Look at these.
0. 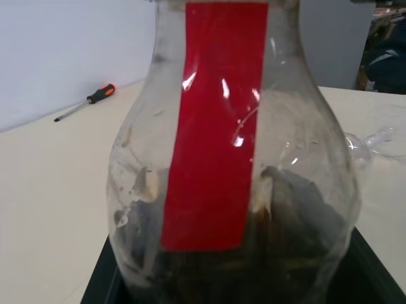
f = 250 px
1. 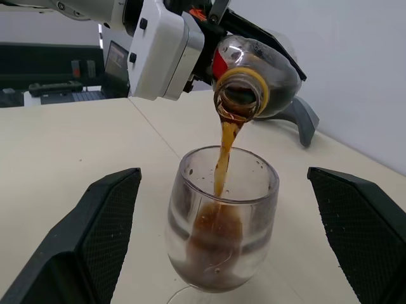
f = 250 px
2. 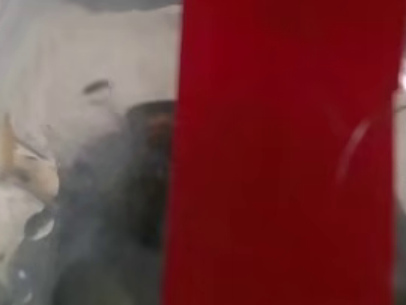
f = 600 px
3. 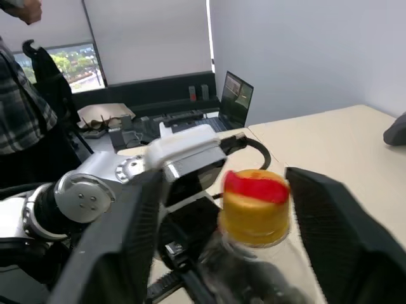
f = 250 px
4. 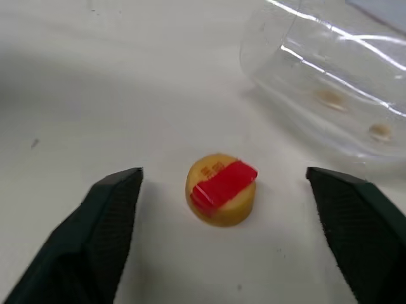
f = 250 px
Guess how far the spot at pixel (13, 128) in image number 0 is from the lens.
19.8 inches
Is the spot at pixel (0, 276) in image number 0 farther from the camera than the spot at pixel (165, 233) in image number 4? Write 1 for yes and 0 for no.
1
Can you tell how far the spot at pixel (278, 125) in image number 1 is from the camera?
26.1 inches
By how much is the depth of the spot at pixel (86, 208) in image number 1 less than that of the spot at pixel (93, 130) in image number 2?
3.0 inches
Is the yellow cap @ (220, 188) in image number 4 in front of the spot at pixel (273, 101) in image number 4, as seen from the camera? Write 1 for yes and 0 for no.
1
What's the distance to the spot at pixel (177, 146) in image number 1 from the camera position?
19.8 inches
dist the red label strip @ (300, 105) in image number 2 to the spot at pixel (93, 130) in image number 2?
2.8 inches
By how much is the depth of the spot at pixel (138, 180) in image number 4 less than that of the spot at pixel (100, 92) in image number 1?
33.3 inches
